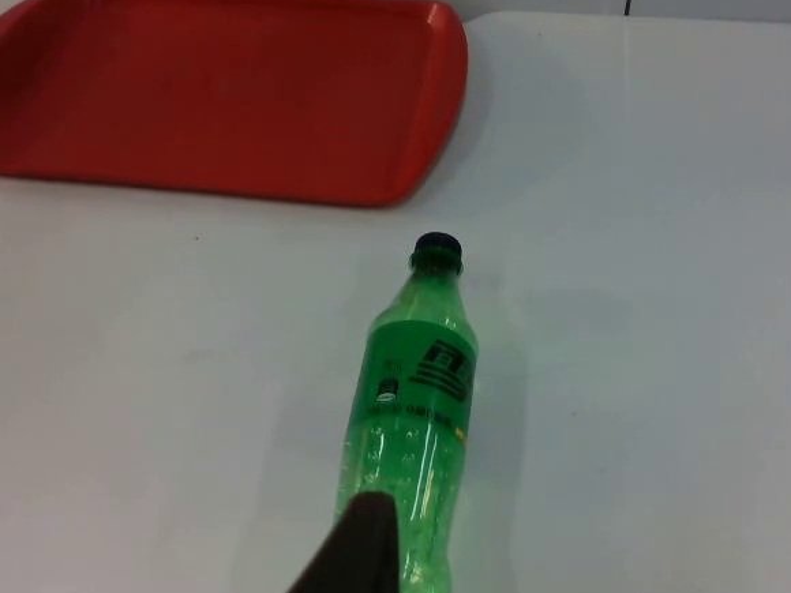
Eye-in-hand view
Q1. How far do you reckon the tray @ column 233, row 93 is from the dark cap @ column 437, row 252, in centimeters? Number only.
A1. 27.0

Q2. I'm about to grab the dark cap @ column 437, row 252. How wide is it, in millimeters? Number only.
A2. 29

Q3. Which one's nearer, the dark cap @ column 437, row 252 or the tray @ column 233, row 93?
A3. dark cap

